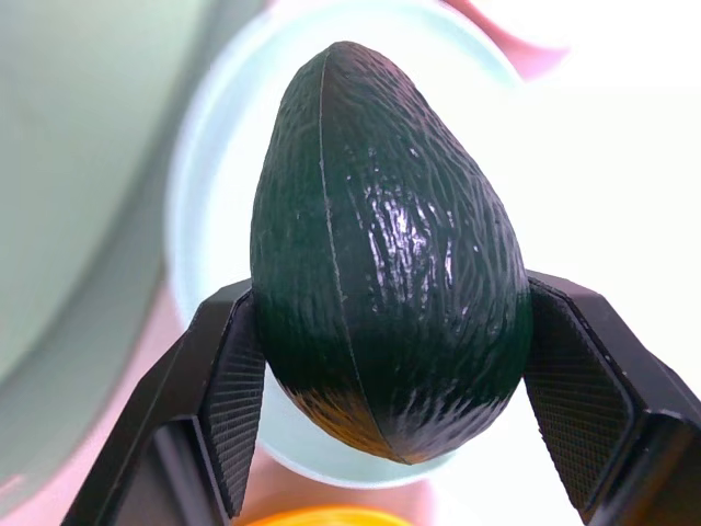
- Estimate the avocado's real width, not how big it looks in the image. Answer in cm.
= 5.0
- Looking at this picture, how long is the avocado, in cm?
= 7.1
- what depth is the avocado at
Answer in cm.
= 6.4
